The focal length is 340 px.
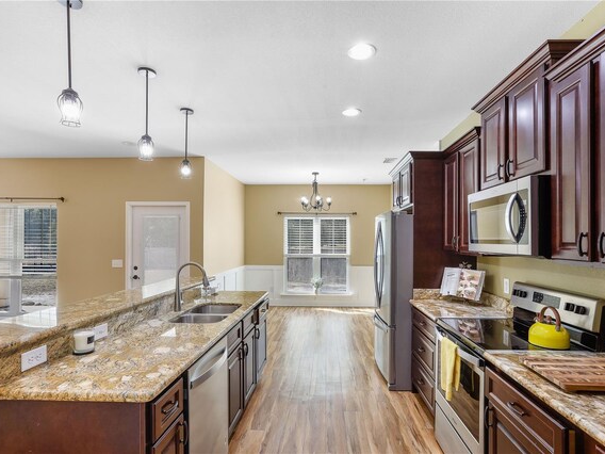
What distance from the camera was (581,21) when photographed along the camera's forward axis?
1.83 meters

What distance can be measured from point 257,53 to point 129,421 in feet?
6.87

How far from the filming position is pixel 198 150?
4.62 metres

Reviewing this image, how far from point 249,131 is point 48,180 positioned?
3510mm

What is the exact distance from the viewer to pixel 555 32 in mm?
1912

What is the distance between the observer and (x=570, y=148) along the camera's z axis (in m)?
1.55

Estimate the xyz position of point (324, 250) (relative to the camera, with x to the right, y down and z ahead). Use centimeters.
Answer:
(49, 53, 741)

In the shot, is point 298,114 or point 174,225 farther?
point 174,225

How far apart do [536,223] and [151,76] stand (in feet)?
8.74

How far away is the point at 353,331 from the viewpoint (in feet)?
17.5

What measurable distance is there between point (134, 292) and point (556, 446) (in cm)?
283

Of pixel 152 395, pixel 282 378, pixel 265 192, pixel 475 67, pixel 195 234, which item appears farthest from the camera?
pixel 265 192

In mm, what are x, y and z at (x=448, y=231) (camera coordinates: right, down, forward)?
(1427, 46, 3225)

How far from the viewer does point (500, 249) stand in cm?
202

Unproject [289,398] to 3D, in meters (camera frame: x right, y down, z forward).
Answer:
(-0.12, 1.61, 3.18)

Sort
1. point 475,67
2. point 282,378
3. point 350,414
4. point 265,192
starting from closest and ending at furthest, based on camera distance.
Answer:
point 475,67, point 350,414, point 282,378, point 265,192

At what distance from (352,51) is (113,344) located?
2.26 m

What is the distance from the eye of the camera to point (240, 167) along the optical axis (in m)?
5.72

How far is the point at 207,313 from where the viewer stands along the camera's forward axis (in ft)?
10.0

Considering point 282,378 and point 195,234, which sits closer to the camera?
point 282,378

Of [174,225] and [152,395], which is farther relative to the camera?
[174,225]

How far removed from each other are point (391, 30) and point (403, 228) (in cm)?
191

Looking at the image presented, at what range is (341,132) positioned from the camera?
375 centimetres
